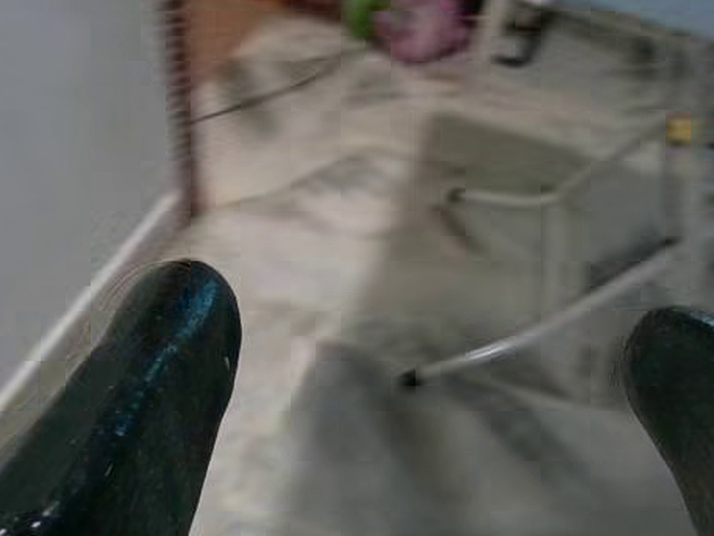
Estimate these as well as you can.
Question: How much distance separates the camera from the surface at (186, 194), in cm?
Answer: About 113.5 cm

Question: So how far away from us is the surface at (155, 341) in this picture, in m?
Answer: About 0.078 m

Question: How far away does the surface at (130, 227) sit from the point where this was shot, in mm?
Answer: About 1018 mm

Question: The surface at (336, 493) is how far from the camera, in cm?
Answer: About 88.2 cm

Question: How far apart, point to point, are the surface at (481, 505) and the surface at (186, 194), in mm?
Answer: About 711 mm

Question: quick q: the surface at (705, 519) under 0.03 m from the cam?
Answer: No

